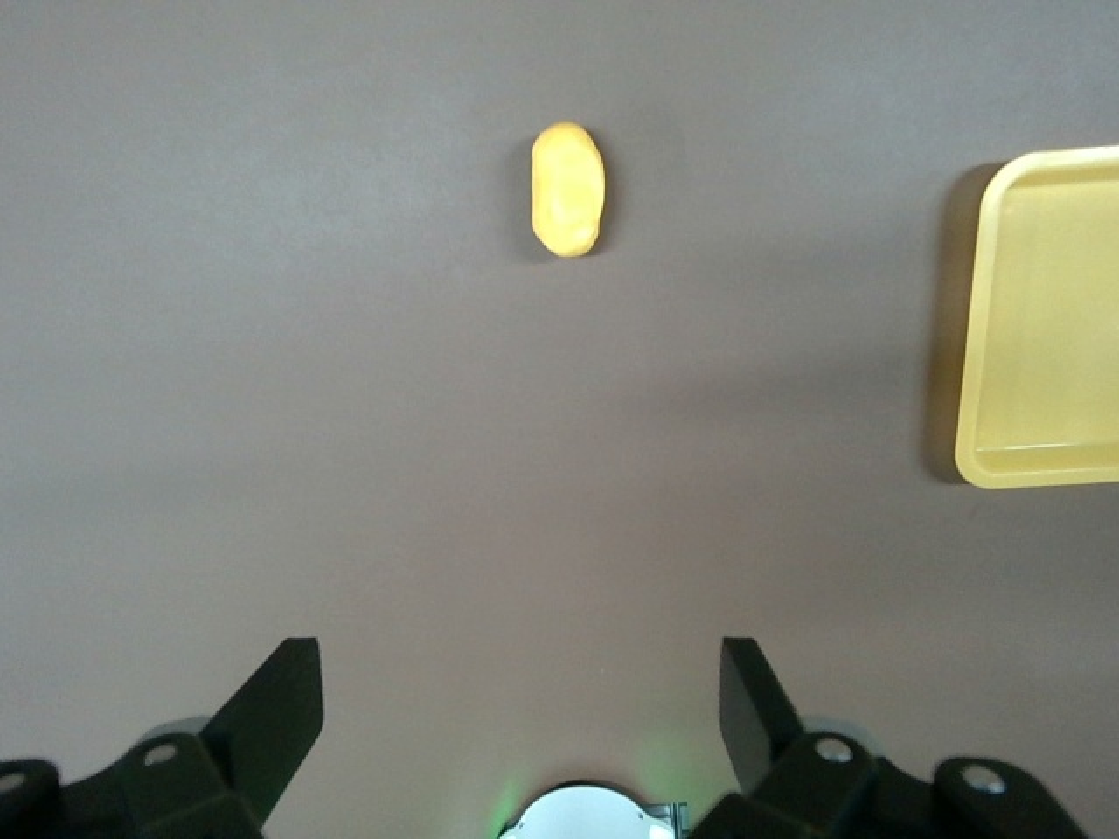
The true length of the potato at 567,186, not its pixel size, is 8.9 cm.
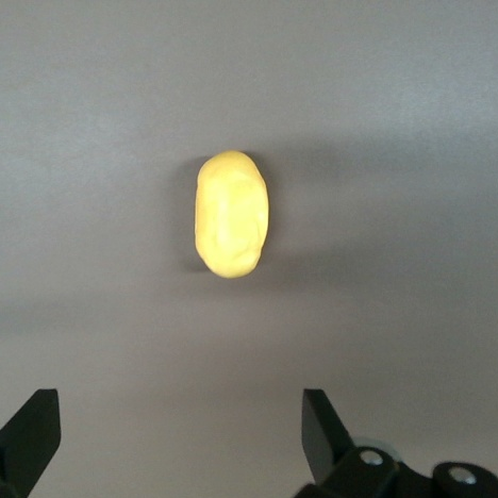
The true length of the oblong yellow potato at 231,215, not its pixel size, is 8.4 cm.
